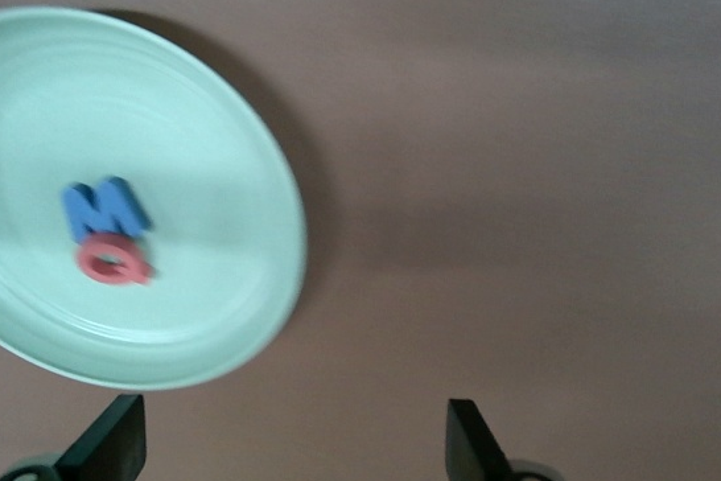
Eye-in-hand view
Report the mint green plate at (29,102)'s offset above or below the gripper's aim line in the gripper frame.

Up: 11.5 cm

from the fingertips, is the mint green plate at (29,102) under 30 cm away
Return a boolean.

True

